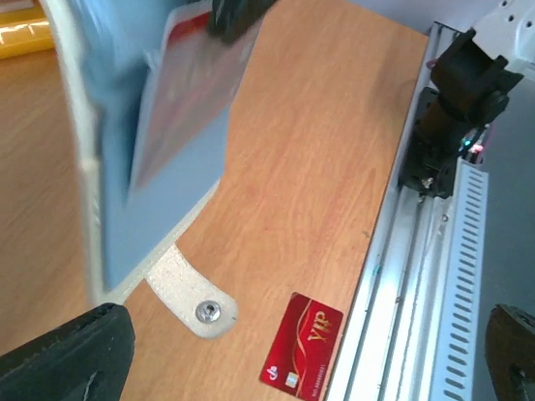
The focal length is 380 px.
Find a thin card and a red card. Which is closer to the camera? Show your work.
Thin card: pixel (196, 70), depth ≈ 10.8 cm
Red card: pixel (295, 368), depth ≈ 32.8 cm
Depths: 10.8 < 32.8
Answer: thin card
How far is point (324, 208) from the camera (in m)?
0.427
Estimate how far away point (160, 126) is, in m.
0.104
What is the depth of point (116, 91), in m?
0.089
